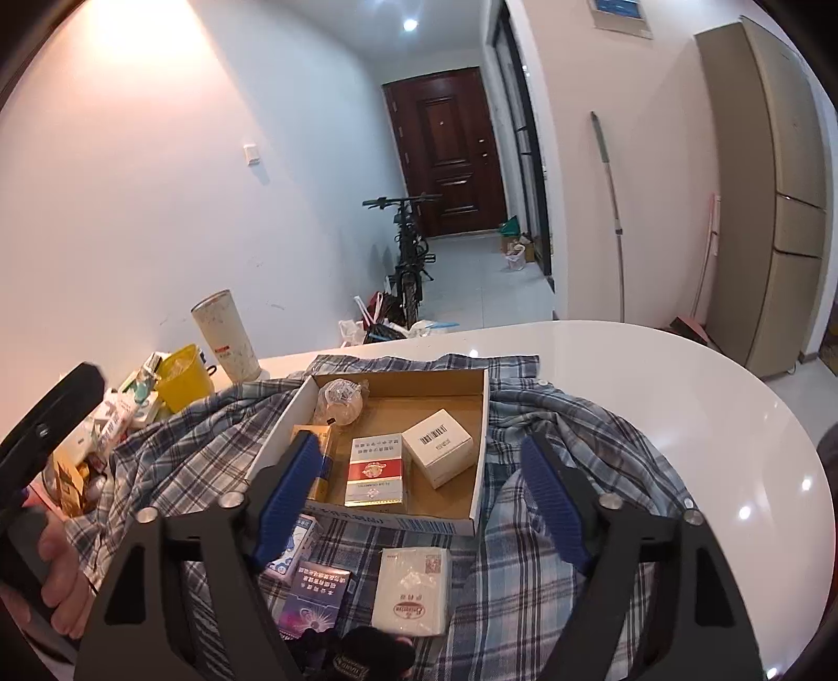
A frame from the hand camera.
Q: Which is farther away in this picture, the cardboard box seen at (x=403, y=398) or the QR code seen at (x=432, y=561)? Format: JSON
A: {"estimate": "cardboard box"}
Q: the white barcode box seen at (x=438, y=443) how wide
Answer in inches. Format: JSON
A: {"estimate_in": 2.2}
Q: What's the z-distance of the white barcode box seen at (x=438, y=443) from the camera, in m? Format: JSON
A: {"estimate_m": 0.284}
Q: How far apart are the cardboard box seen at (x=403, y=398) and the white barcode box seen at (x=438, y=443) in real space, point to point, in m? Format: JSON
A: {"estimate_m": 0.132}
